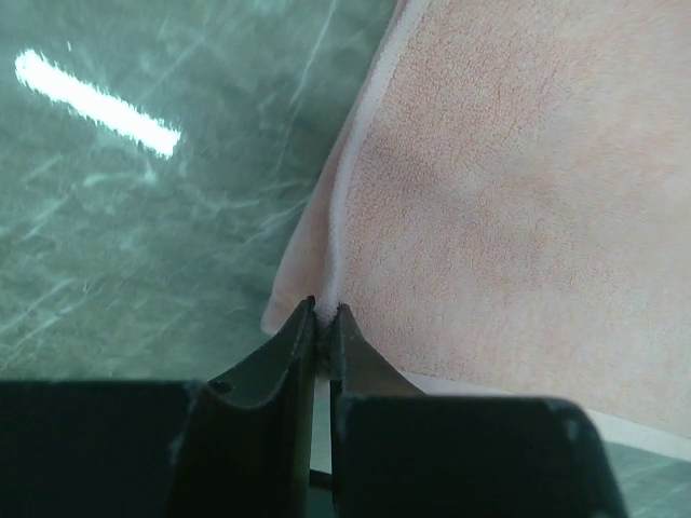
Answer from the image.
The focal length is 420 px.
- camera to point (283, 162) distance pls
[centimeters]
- Roughly 16.1cm.
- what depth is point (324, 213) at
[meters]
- Roughly 0.170m.
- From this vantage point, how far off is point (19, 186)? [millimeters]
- Roughly 145mm.
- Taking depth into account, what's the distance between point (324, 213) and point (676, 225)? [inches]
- Roughly 6.8in.
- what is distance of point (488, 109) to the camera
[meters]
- Roughly 0.163m.
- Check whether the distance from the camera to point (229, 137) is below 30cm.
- Yes.
